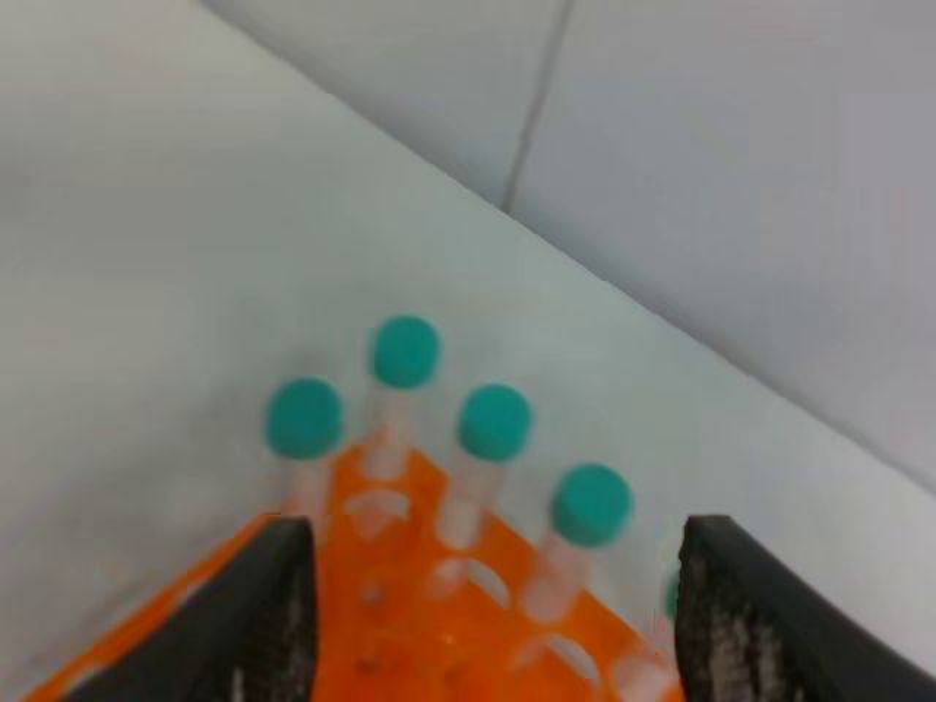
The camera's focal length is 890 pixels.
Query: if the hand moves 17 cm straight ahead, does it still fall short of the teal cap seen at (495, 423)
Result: no
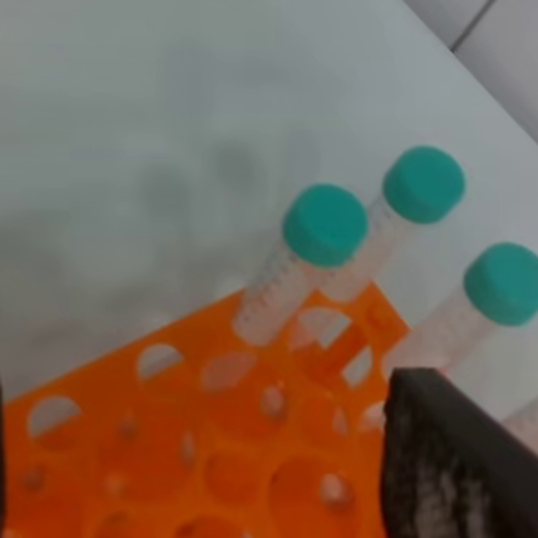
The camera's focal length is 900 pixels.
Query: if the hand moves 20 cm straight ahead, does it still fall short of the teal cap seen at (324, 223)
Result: no
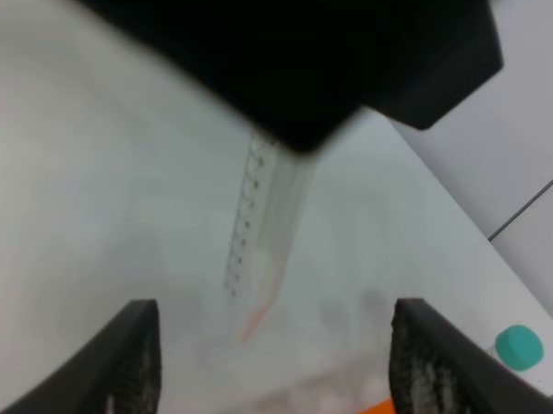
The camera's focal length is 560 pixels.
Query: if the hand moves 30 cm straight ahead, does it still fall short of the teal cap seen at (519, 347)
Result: no
